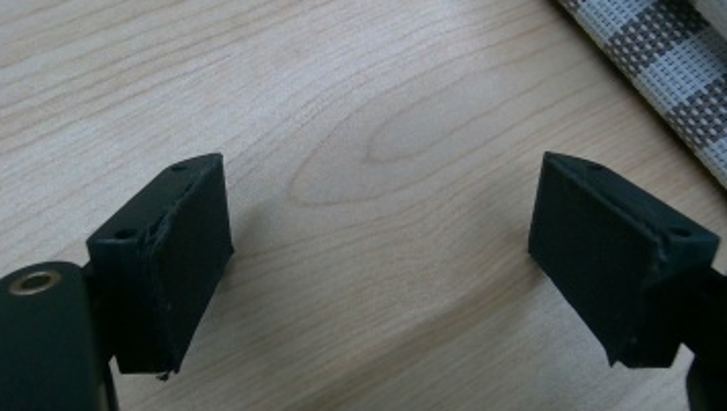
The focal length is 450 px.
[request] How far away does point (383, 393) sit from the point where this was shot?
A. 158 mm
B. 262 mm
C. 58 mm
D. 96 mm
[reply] D.
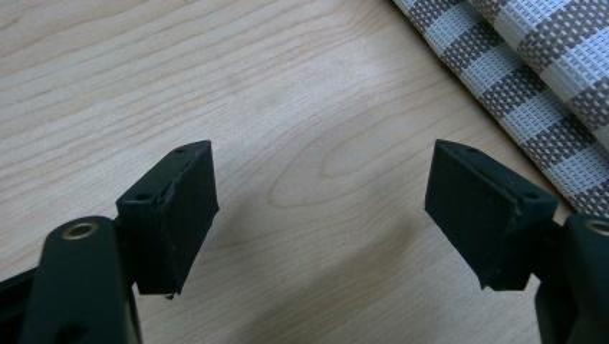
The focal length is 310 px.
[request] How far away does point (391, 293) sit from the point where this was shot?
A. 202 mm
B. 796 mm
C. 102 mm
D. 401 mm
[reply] C.
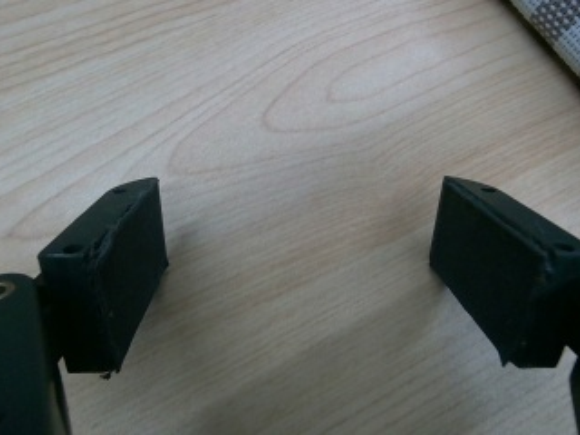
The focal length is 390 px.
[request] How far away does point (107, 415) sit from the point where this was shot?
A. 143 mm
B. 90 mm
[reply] B.
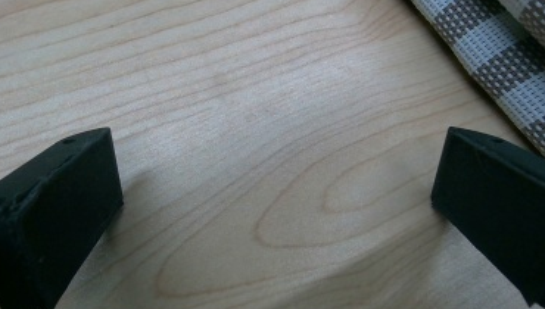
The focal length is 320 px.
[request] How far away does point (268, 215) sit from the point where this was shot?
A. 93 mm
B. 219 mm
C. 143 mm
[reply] A.
